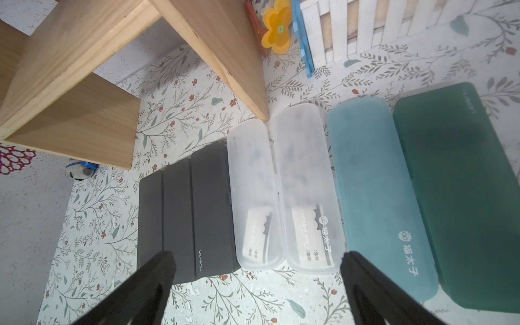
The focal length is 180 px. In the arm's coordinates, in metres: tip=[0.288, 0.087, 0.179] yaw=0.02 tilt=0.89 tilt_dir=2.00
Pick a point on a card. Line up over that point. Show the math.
Card: at (312, 233)
Where the gripper would land: (315, 241)
Gap right in the picture: about -0.003 m
Gap up in the picture: about 0.009 m
Picture right, in the arm's axes = (cos(yaw), sin(yaw)) = (cos(0.02), sin(0.02)) = (1.000, 0.020)
Picture up, in the arm's axes = (-sin(yaw), cos(yaw)) = (-0.020, 1.000)
Move = gap right * picture right + gap up * picture up = -0.003 * (1.000, 0.020) + 0.009 * (-0.020, 1.000) = (-0.003, 0.009) m
New position = tip + move = (0.288, 0.087) + (-0.003, 0.009) = (0.285, 0.096) m
Distance to move = sqrt((-0.003)^2 + 0.009^2) = 0.009 m
Lined up before moving (within 0.02 m)? 0.009 < 0.02, so yes
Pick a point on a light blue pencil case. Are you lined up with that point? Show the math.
Light blue pencil case: at (374, 182)
Where the gripper would land: (315, 241)
Gap right in the picture: about 0.077 m
Gap up in the picture: about 0.064 m
Picture right, in the arm's axes = (cos(yaw), sin(yaw)) = (cos(0.02), sin(0.02)) = (1.000, 0.020)
Picture up, in the arm's axes = (-sin(yaw), cos(yaw)) = (-0.020, 1.000)
Move = gap right * picture right + gap up * picture up = 0.077 * (1.000, 0.020) + 0.064 * (-0.020, 1.000) = (0.076, 0.066) m
New position = tip + move = (0.288, 0.087) + (0.076, 0.066) = (0.364, 0.153) m
Distance to move = sqrt(0.076^2 + 0.066^2) = 0.101 m
Lined up (within 0.02 m)? 0.101 >= 0.02, so no
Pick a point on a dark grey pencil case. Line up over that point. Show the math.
Dark grey pencil case: at (210, 202)
Where the gripper would land: (315, 241)
Gap right in the picture: about -0.167 m
Gap up in the picture: about 0.052 m
Picture right, in the arm's axes = (cos(yaw), sin(yaw)) = (cos(0.02), sin(0.02)) = (1.000, 0.020)
Picture up, in the arm's axes = (-sin(yaw), cos(yaw)) = (-0.020, 1.000)
Move = gap right * picture right + gap up * picture up = -0.167 * (1.000, 0.020) + 0.052 * (-0.020, 1.000) = (-0.168, 0.049) m
New position = tip + move = (0.288, 0.087) + (-0.168, 0.049) = (0.120, 0.136) m
Distance to move = sqrt((-0.168)^2 + 0.049^2) = 0.175 m
Lined up before moving (within 0.02 m)? 0.175 >= 0.02, so no
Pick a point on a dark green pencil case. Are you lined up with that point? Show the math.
Dark green pencil case: at (464, 182)
Where the gripper would land: (315, 241)
Gap right in the picture: about 0.150 m
Gap up in the picture: about 0.055 m
Picture right, in the arm's axes = (cos(yaw), sin(yaw)) = (cos(0.02), sin(0.02)) = (1.000, 0.020)
Picture up, in the arm's axes = (-sin(yaw), cos(yaw)) = (-0.020, 1.000)
Move = gap right * picture right + gap up * picture up = 0.150 * (1.000, 0.020) + 0.055 * (-0.020, 1.000) = (0.149, 0.058) m
New position = tip + move = (0.288, 0.087) + (0.149, 0.058) = (0.437, 0.145) m
Distance to move = sqrt(0.149^2 + 0.058^2) = 0.160 m
Lined up (within 0.02 m)? 0.160 >= 0.02, so no
